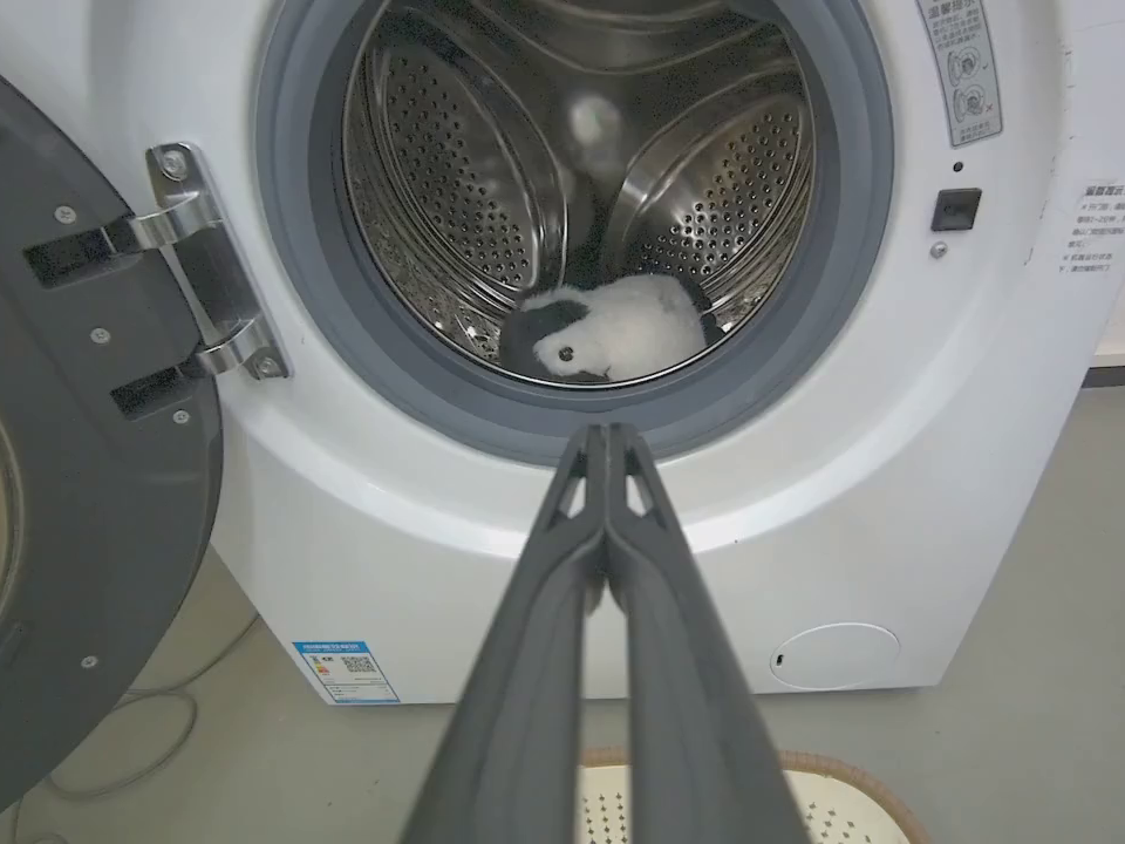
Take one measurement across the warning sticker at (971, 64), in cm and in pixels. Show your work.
Physical size ≈ 2.7 cm
Edges: (939, 73), (993, 59)
Apparent size = √((993 - 939)² + (73 - 59)²) = 56 px
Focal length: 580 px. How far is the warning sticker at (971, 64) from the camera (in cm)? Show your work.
Depth = focal length · physical size / apparent size = 580 · 2.7 / 56 = 28.0 cm
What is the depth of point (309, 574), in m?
0.458
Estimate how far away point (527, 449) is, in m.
0.408
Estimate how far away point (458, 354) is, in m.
0.461
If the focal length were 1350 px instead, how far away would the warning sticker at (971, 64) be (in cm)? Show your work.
Depth = focal length · physical size / apparent size = 1350 · 2.7 / 56 = 65.1 cm
